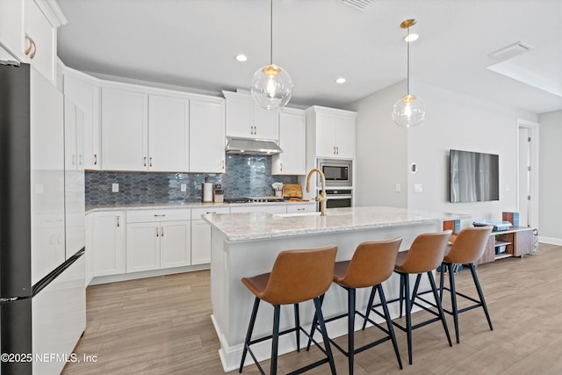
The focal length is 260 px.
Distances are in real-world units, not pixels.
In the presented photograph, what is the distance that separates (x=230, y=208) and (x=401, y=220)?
2398mm

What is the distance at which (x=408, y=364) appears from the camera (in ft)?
5.80

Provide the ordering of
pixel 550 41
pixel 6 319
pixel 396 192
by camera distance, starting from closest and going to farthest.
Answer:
pixel 6 319, pixel 550 41, pixel 396 192

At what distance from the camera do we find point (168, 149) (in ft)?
12.0

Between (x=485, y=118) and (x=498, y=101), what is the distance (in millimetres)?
438

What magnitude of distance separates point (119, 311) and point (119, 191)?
1.76 meters

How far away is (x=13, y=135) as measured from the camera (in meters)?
1.22

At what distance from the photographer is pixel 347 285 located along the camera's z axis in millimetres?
1610

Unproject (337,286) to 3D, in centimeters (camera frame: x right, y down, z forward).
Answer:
(45, 80, 212)

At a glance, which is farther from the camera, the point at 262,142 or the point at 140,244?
the point at 262,142

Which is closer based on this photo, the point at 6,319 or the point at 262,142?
the point at 6,319

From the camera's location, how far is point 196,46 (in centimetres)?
288

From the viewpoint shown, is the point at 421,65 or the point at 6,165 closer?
the point at 6,165

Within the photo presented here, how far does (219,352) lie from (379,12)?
9.84 ft

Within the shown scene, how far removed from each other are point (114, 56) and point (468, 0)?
3.60m

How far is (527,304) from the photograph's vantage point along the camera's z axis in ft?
8.74

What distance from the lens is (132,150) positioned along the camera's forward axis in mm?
3463

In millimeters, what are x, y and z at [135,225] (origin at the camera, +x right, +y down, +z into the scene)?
(-1806, 469, 3283)

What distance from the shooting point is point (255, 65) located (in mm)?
3340

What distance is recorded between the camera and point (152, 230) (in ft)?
11.0

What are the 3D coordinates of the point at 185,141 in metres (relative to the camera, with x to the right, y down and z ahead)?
(-1.35, -0.65, 3.75)

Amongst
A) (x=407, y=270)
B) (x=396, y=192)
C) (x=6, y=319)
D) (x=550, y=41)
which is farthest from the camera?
(x=396, y=192)

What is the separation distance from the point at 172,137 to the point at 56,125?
2.18 meters
